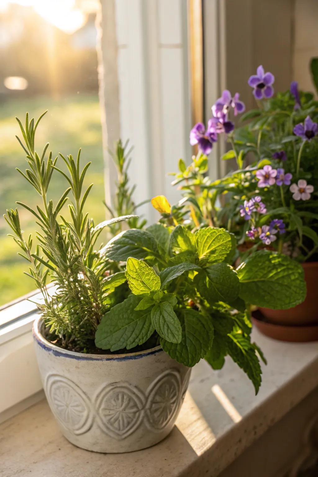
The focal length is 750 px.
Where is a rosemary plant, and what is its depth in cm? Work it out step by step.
Location: (65, 248)
Opposite edges: (38, 119), (84, 349)
Apparent span = sqrt((84 - 38)**2 + (349 - 119)**2) = 235 px
Actual span ~ 21.4 cm
Depth = focal length * actual span / apparent span = 750 * 21.4 / 235 = 68.3 cm
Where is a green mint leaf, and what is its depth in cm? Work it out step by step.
Location: (271, 280)
Opposite edges: (236, 269), (305, 291)
Apparent span = sqrt((305 - 236)**2 + (291 - 269)**2) = 72 px
Actual span ~ 7.1 cm
Depth = focal length * actual span / apparent span = 750 * 7.1 / 72 = 74.0 cm
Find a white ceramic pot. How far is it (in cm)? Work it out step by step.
Location: (112, 394)
Opposite edges: (42, 379), (179, 410)
Apparent span = sqrt((179 - 42)**2 + (410 - 379)**2) = 140 px
Actual span ~ 12.9 cm
Depth = focal length * actual span / apparent span = 750 * 12.9 / 140 = 69.1 cm
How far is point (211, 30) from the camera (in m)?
0.95
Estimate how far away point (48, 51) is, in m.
0.93
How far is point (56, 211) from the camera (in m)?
0.66
